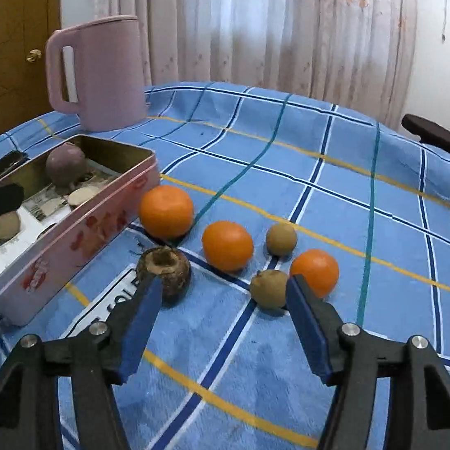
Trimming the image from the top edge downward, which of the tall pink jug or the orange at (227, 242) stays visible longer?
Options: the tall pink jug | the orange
the orange
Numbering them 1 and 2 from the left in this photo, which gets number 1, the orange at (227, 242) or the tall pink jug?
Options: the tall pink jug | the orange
the tall pink jug
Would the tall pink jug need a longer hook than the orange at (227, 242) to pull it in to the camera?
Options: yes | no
yes
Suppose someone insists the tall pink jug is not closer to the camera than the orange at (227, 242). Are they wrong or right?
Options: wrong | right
right
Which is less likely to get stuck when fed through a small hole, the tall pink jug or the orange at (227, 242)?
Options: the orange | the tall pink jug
the orange
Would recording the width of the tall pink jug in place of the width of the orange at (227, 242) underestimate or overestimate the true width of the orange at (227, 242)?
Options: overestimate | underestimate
overestimate
